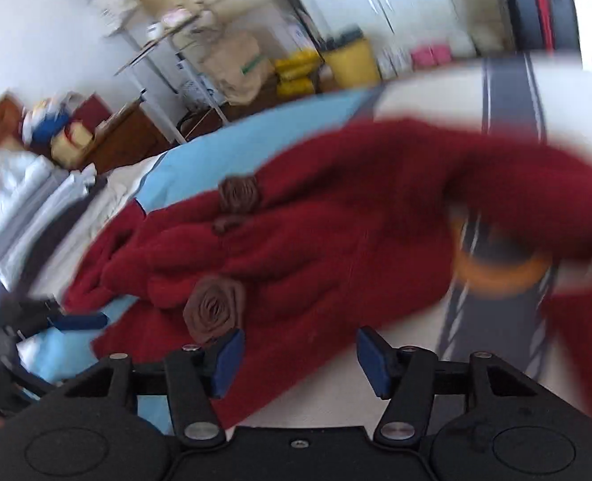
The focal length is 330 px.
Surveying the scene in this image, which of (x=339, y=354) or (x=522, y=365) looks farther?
(x=339, y=354)

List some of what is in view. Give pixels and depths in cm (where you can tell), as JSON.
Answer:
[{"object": "blurred orange ring", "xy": [499, 274]}, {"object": "red garment", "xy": [348, 228], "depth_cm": 21.6}]

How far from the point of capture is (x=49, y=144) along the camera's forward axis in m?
1.169

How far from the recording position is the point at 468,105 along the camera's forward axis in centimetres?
27.2

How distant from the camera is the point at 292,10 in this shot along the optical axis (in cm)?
148.0

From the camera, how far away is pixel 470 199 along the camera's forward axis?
188 mm

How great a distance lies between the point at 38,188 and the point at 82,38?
1.568 m

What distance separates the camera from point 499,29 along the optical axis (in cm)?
117.1

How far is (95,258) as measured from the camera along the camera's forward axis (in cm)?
44.1

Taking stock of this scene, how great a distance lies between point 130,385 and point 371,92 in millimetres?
410

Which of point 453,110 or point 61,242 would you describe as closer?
point 453,110

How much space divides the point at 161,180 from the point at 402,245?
0.524 metres

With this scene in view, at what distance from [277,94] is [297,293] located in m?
1.746

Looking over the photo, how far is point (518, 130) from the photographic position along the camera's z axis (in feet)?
0.722

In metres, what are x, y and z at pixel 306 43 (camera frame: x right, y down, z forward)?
(0.056, -1.090, 1.591)

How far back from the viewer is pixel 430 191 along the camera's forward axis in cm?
19.1

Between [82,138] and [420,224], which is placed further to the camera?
[82,138]

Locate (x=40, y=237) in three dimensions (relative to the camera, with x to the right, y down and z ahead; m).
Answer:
(-0.507, -0.012, 0.510)
